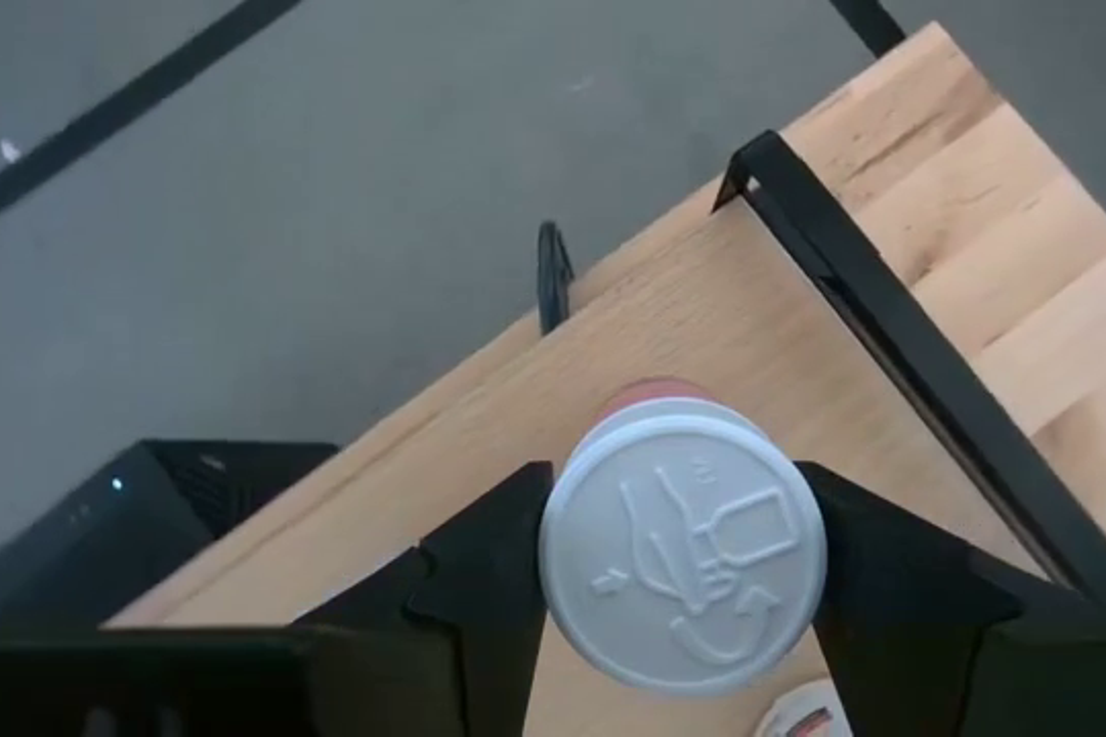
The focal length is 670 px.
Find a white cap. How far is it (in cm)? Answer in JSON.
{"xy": [683, 535], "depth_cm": 8.8}
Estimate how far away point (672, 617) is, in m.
0.09
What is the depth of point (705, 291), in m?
0.19
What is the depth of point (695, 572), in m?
0.09
